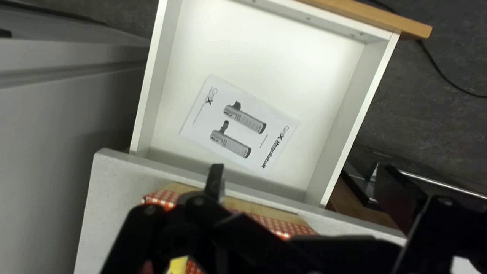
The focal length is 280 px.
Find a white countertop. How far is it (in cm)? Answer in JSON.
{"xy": [110, 182], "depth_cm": 46.4}
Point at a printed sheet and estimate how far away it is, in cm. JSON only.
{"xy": [239, 126], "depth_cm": 60.3}
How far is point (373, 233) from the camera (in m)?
0.484
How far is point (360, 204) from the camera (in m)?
0.639
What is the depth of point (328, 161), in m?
0.577
